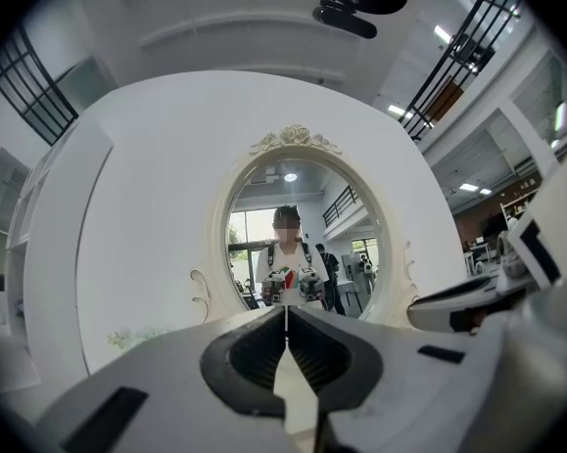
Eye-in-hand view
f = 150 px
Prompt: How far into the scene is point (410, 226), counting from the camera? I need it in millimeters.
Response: around 408 mm

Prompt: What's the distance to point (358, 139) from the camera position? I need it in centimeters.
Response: around 55.4 cm

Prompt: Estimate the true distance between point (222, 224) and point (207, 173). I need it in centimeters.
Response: around 18.8 cm

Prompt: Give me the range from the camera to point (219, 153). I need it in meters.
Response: around 0.445 m

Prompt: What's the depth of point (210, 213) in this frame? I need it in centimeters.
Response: around 35.6 cm

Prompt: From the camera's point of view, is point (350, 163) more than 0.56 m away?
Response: no

